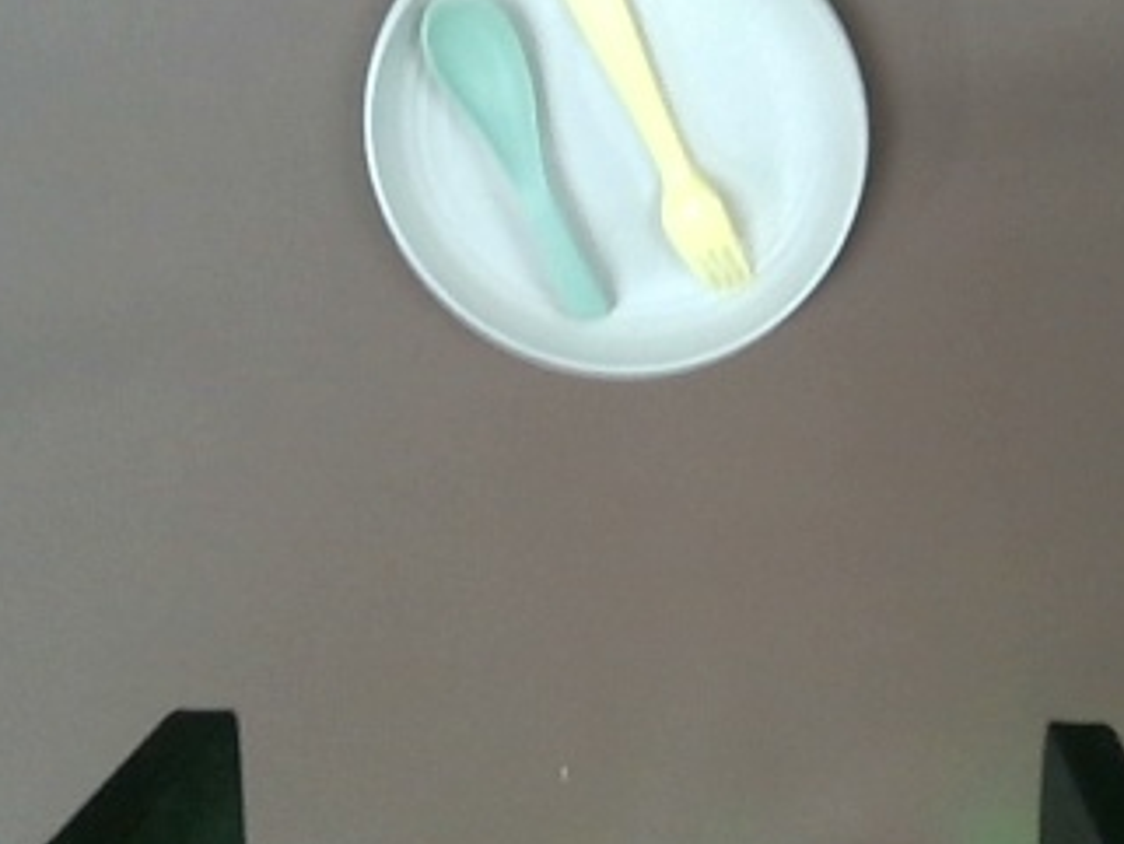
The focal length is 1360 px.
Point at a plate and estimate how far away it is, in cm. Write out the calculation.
Location: (754, 54)
Endpoints: (365, 129), (866, 129)
Size in the image = 866 - 365 = 501 px
Physical size: about 19.8 cm
Distance from the camera = focal length * physical size / size in the image = 1360 * 19.8 / 501 = 53.7 cm
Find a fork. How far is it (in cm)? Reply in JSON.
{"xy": [698, 222], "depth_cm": 54.9}
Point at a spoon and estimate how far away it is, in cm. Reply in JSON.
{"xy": [474, 43], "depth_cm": 52.6}
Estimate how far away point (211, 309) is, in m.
0.577
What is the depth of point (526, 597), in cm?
62.4
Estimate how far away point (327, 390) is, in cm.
59.0
